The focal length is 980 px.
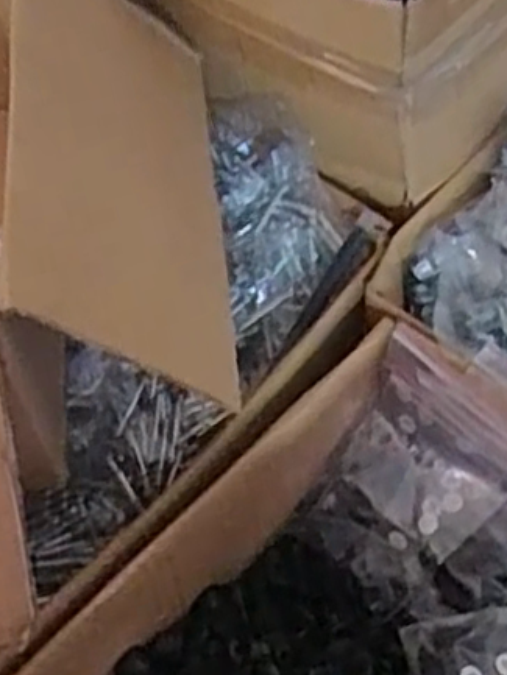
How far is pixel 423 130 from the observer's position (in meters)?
0.510

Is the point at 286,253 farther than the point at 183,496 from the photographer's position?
Yes

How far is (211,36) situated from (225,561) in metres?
0.279

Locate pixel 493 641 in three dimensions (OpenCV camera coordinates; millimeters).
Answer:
(110, 139, 452)

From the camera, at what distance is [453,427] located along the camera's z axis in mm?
471

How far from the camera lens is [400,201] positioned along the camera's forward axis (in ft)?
1.802

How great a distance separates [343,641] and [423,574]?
5.0 centimetres

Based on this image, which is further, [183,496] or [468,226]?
[468,226]

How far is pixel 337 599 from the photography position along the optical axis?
487mm

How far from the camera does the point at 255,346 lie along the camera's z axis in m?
0.525

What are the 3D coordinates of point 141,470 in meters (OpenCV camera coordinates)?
(-0.054, 0.063, 0.479)

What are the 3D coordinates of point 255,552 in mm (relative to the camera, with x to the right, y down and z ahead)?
(1, 106, 491)

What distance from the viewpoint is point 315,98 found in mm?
524

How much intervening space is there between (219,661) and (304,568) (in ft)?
0.225

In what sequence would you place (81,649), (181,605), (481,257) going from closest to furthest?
(81,649) → (181,605) → (481,257)

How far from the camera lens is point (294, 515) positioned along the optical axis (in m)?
0.512

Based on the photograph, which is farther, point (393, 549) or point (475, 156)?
point (475, 156)

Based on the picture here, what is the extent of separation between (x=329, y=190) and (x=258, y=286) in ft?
0.252

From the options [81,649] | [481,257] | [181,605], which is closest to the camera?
[81,649]

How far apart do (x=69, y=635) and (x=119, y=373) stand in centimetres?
13.4

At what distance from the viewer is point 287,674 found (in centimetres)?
45.2

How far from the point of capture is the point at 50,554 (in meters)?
0.472

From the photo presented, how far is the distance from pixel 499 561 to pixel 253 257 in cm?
20.5
